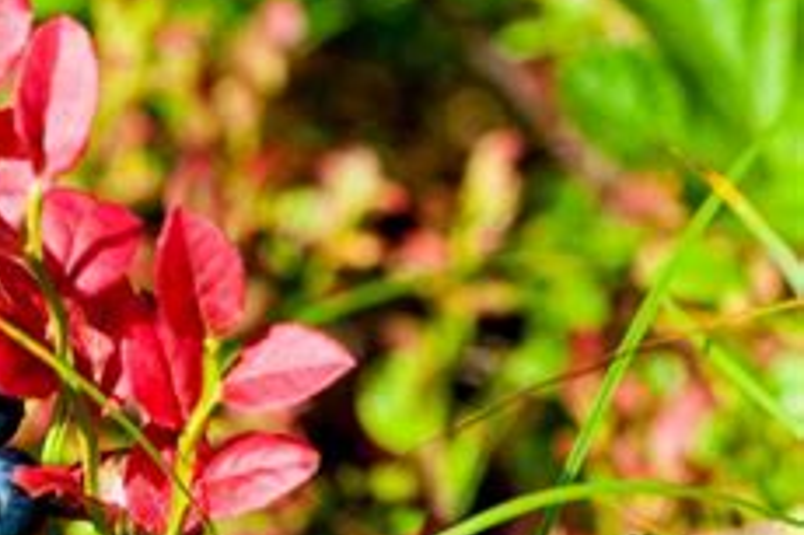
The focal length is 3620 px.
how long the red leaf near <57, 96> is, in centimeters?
1.4
